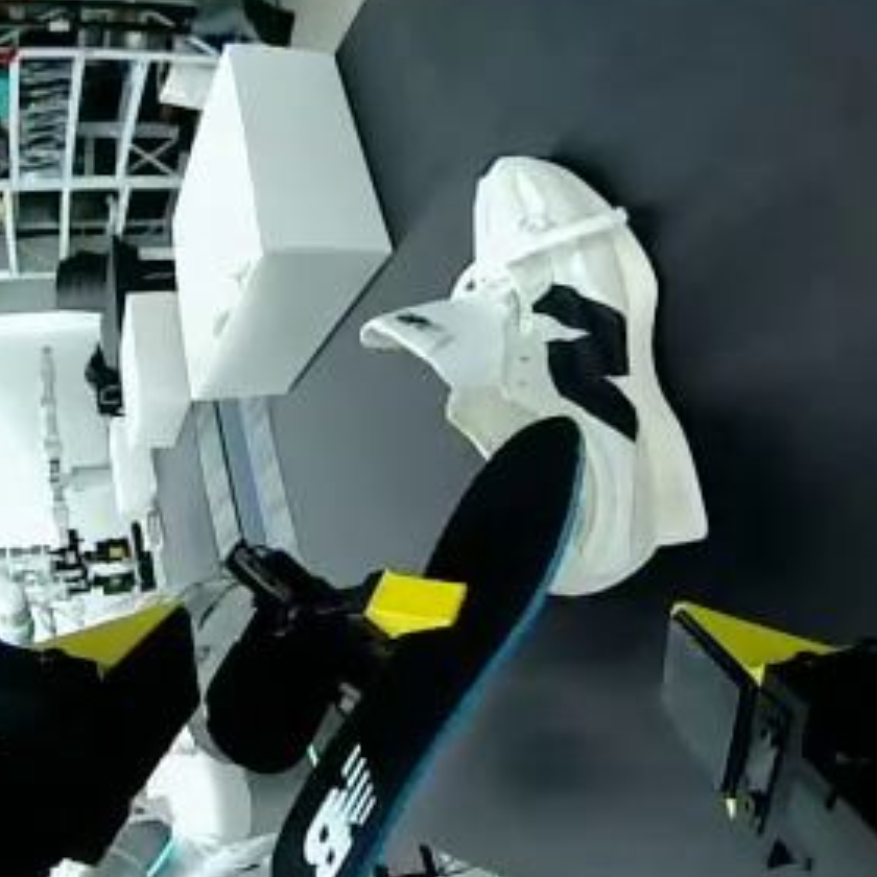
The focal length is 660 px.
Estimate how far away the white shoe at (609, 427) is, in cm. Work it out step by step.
Actual size: about 21.3 cm
Edges: (477, 256), (695, 538)
Apparent size = sqrt((695 - 477)^2 + (538 - 256)^2) = 356 px
Depth = focal length * actual size / apparent size = 660 * 21.3 / 356 = 39.5 cm
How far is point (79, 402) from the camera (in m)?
4.068
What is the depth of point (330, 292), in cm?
70.0
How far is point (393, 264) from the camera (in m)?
0.664
